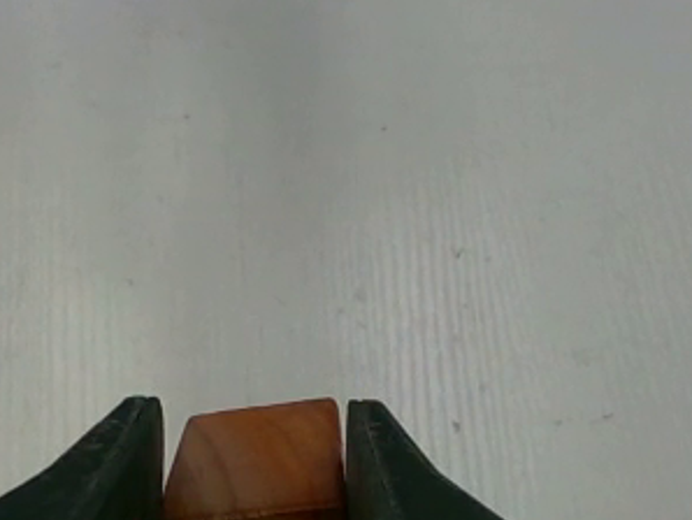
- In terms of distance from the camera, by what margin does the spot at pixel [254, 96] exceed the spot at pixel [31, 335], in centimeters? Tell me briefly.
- Close to 4.7 cm.
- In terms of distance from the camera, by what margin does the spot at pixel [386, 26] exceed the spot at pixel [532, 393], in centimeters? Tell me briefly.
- Close to 5.5 cm.
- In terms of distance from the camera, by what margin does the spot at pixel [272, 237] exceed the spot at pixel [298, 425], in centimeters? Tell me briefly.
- Close to 13.9 cm.
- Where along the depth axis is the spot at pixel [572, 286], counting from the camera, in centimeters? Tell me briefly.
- I'd estimate 29.8 cm.
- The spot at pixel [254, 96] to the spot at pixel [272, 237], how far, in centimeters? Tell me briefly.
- I'd say 5.5 cm.
